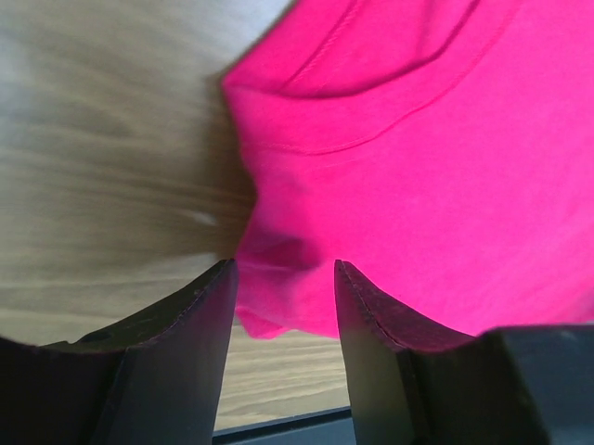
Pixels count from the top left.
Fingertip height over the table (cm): 2.3
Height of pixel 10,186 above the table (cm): 0.0
